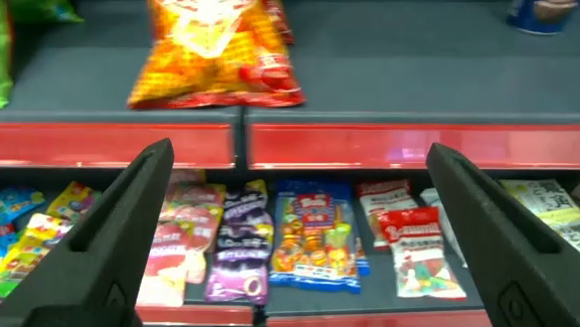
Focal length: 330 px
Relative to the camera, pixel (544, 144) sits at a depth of 295 millimetres.
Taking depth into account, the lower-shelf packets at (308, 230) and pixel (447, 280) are 261 millimetres apart.
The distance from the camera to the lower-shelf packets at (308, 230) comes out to 632 millimetres.
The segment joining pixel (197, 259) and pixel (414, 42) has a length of 489 millimetres.
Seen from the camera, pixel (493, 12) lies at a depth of 475 millimetres.
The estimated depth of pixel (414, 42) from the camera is 400 millimetres.
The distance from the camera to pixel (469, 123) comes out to 291 millimetres.
